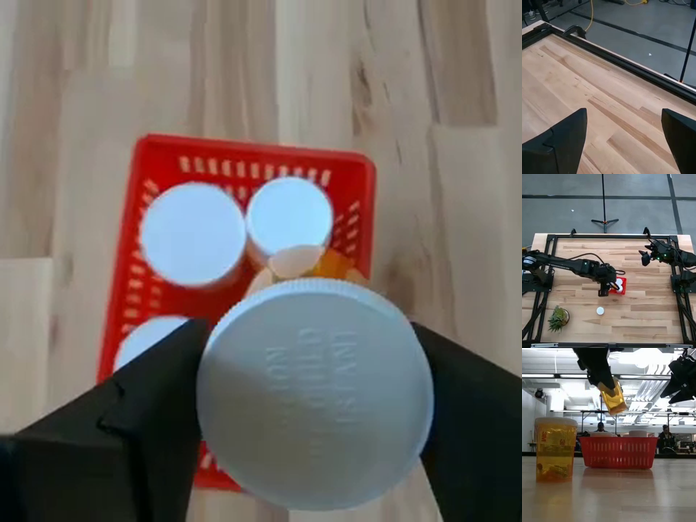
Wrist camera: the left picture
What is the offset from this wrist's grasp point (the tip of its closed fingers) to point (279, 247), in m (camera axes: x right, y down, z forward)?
(-0.004, -0.026, 0.087)

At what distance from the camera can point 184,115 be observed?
0.284 m

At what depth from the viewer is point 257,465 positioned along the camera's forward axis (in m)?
0.092

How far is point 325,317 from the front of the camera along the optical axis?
86 mm

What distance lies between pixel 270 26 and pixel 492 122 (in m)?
0.148

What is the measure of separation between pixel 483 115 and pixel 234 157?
16.1cm

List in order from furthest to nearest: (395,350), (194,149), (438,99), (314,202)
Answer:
(438,99) > (194,149) > (314,202) > (395,350)

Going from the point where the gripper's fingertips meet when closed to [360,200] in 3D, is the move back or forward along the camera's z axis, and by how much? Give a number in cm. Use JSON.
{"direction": "forward", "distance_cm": 11.0}

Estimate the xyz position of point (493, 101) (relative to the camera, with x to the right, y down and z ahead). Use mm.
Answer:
(141, -97, 282)

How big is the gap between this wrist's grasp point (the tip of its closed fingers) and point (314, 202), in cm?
10.1

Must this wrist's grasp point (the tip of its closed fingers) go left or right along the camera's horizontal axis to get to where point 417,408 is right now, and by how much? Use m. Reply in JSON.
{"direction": "right", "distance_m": 0.018}

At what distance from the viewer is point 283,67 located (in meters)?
0.288

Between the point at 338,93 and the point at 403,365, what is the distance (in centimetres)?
23.4

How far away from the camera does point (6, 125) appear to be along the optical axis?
11.24 inches

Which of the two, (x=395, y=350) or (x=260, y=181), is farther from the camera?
(x=260, y=181)

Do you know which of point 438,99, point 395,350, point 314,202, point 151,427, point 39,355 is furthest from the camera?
point 438,99

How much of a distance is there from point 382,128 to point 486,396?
0.772 feet

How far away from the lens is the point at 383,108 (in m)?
0.283

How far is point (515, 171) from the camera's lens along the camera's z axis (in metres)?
0.274

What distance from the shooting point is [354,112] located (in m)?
0.282

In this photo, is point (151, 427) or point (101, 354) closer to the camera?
point (151, 427)

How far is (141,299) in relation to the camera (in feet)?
0.756

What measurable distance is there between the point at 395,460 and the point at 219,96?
0.806ft

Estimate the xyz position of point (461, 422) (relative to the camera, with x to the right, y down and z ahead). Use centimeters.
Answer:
(3.3, 2.7, 7.7)

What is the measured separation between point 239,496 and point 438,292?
15.5cm

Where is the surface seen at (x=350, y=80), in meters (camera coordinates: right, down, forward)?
(0.054, -0.110, 0.286)
